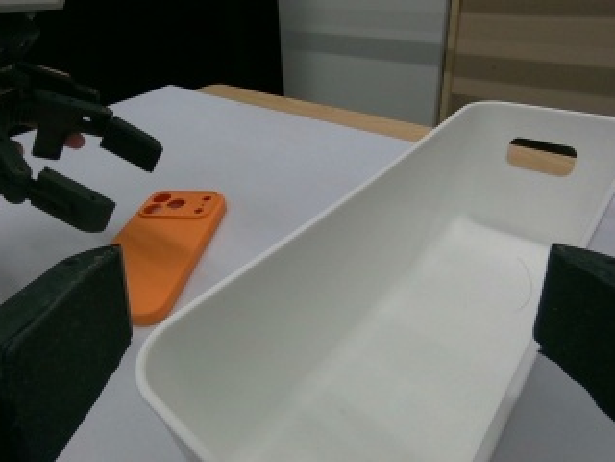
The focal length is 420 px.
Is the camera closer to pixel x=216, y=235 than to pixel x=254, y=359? no
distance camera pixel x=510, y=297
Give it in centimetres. approx. 26.2 cm
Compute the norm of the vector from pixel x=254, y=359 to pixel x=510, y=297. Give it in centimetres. approx. 17.0 cm
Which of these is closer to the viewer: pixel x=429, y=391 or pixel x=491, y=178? pixel x=429, y=391
